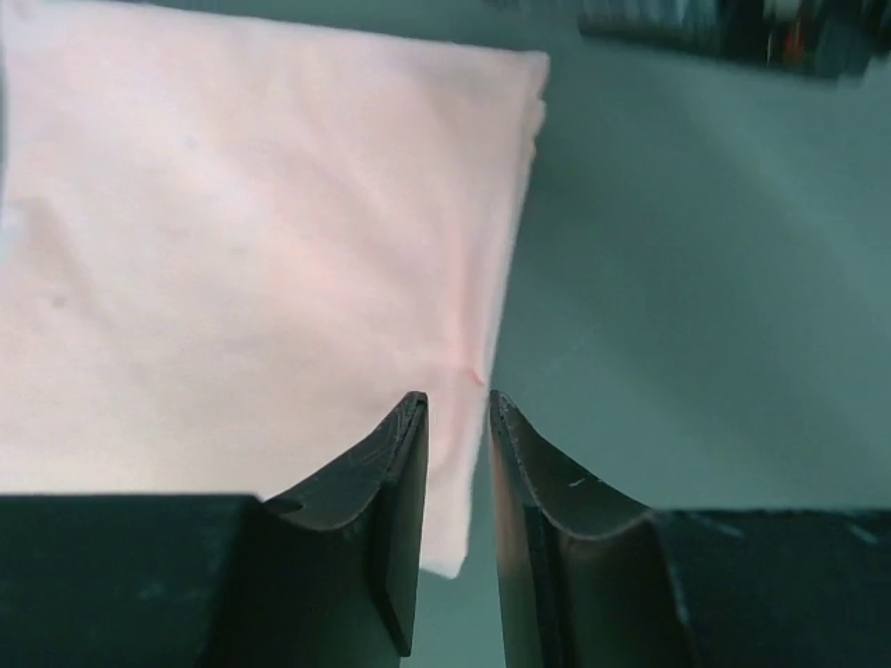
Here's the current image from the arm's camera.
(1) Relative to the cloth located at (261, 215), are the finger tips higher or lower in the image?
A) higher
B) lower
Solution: B) lower
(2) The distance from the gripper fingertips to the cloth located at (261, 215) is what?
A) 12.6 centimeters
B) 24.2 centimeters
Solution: A) 12.6 centimeters
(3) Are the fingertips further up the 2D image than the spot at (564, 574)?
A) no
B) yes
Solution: B) yes
